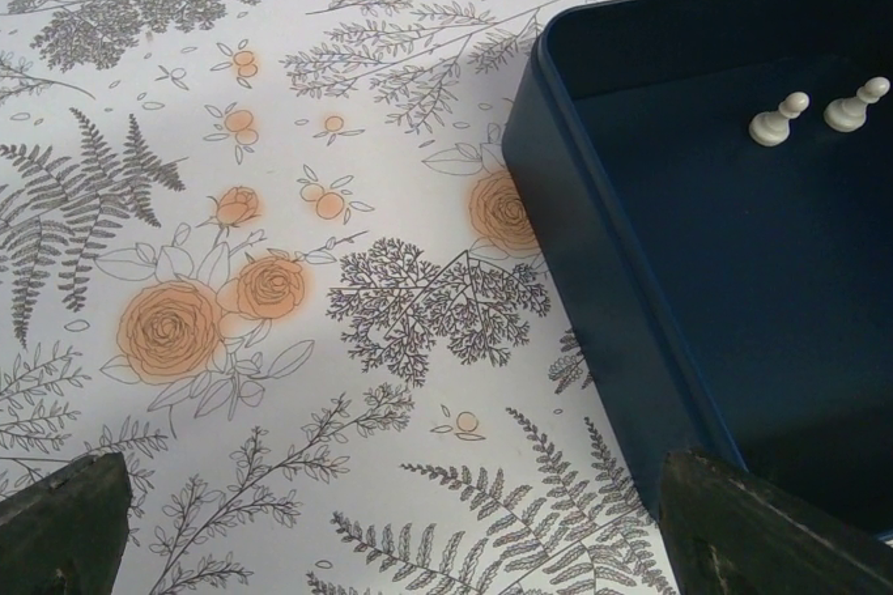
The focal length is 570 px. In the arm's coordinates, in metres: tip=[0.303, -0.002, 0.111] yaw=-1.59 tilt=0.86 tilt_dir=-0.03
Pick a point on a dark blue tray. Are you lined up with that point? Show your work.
Dark blue tray: at (738, 251)
Where the gripper would land if lowered straight down: (386, 510)
Gap right in the picture ≈ 0.143 m
Gap up in the picture ≈ 0.097 m
Picture right, in the arm's axes = (cos(yaw), sin(yaw)) = (cos(-1.59), sin(-1.59)) = (-0.019, -1.000)
Picture up, in the arm's axes = (-sin(yaw), cos(yaw)) = (1.000, -0.019)
Move = gap right × picture right + gap up × picture up = 0.143 × (-0.019, -1.000) + 0.097 × (1.000, -0.019) = (0.094, -0.145) m
New position = tip + move = (0.303, -0.002) + (0.094, -0.145) = (0.397, -0.147) m
Distance to move = √(0.094² + (-0.145)²) = 0.173 m
Lined up (within 0.02 m)? 0.173 ≥ 0.02, so no
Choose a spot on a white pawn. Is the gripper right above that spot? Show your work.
White pawn: at (845, 114)
Where the gripper would land if lowered straight down: (386, 510)
Gap right in the picture ≈ 0.205 m
Gap up in the picture ≈ 0.162 m
Picture right, in the arm's axes = (cos(yaw), sin(yaw)) = (cos(-1.59), sin(-1.59)) = (-0.019, -1.000)
Picture up, in the arm's axes = (-sin(yaw), cos(yaw)) = (1.000, -0.019)
Move = gap right × picture right + gap up × picture up = 0.205 × (-0.019, -1.000) + 0.162 × (1.000, -0.019) = (0.158, -0.208) m
New position = tip + move = (0.303, -0.002) + (0.158, -0.208) = (0.461, -0.210) m
Distance to move = √(0.158² + (-0.208)²) = 0.261 m
Lined up (within 0.02 m)? 0.261 ≥ 0.02, so no
